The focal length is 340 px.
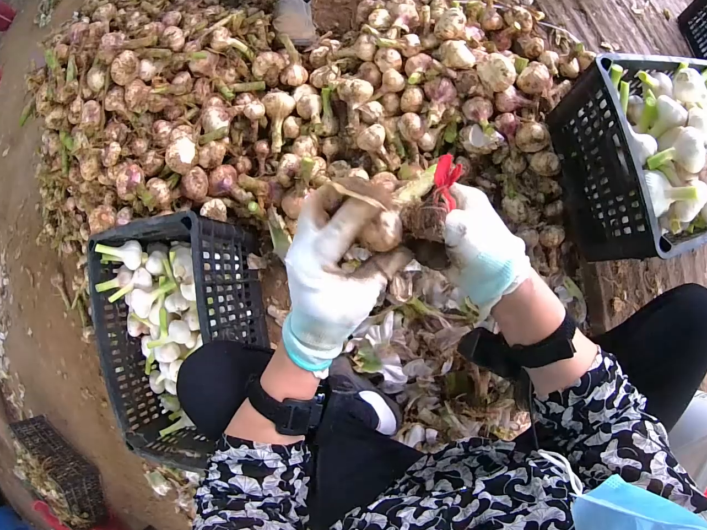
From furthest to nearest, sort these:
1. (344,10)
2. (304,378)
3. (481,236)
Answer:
(344,10) → (304,378) → (481,236)

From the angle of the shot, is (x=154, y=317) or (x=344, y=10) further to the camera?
(x=344, y=10)

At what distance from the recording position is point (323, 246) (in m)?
0.241

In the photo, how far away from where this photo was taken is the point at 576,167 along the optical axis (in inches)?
18.90

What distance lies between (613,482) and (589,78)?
0.491 m

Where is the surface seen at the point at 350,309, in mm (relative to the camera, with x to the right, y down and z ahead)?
(-2, 33, 255)

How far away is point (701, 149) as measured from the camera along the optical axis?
23.1cm

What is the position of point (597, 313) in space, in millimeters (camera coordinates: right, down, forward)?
(463, 106, 525)

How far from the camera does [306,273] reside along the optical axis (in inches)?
9.72

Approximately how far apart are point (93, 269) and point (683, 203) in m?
0.973

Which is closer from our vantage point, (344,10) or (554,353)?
(554,353)

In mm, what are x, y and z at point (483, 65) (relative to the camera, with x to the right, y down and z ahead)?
(213, -335, 467)

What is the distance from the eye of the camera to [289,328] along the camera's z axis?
27.6 cm

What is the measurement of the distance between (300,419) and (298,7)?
783 millimetres

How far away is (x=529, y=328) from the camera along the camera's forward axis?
9.76 inches

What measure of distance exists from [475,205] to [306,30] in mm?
612

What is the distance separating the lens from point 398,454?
0.403 metres

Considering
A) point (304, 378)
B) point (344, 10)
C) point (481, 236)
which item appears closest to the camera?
point (481, 236)

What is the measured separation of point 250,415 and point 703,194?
58.2 cm

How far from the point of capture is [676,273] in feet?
1.506

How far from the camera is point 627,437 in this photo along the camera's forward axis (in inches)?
7.33

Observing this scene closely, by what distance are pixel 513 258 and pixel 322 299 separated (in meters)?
0.147
